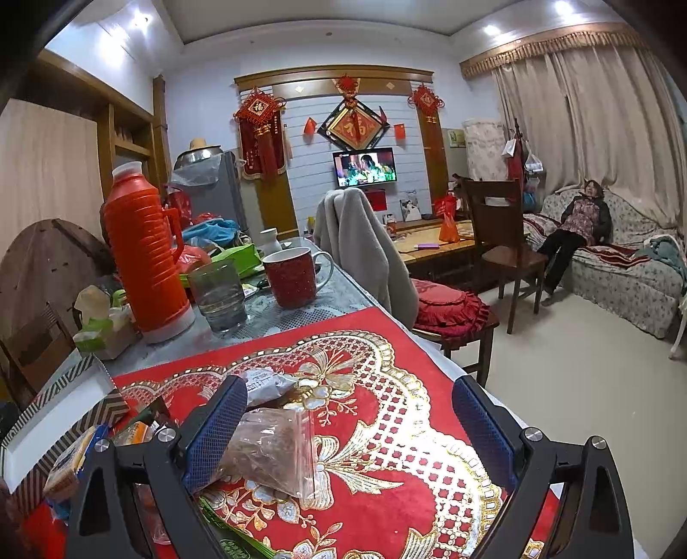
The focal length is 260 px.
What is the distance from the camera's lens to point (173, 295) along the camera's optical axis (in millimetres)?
431

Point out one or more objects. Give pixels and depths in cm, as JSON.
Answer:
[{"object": "lit television", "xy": [365, 167], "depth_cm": 279.7}]

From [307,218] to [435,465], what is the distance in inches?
118.99

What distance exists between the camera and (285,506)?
0.475 feet

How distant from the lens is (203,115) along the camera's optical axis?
209.4 cm

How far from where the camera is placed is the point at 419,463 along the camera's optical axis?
16.5cm

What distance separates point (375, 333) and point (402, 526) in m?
0.240

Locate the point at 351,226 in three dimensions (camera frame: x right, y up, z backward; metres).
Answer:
(0.014, 0.200, -0.651)

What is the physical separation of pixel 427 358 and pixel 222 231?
1.363m

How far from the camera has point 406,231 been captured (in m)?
2.542

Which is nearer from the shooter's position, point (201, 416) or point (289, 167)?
point (201, 416)

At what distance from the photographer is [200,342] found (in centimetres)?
40.4

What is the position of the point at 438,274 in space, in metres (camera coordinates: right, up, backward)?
(0.663, 0.217, -1.805)

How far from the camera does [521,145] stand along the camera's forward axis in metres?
2.304

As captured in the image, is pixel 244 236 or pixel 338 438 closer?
pixel 338 438

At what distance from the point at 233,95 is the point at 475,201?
278.7cm

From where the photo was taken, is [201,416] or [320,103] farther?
[320,103]

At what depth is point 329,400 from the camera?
9.58 inches
